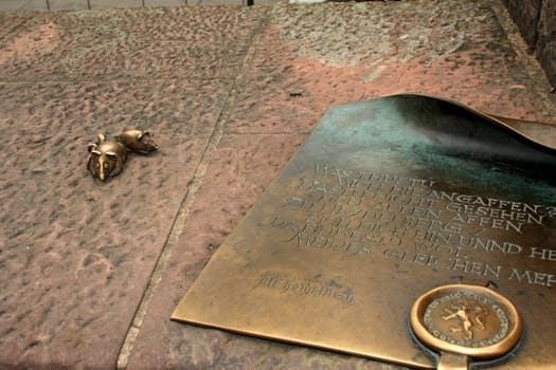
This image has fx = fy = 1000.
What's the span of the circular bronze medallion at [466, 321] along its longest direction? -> approximately 110mm
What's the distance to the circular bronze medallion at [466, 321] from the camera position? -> approximately 995mm
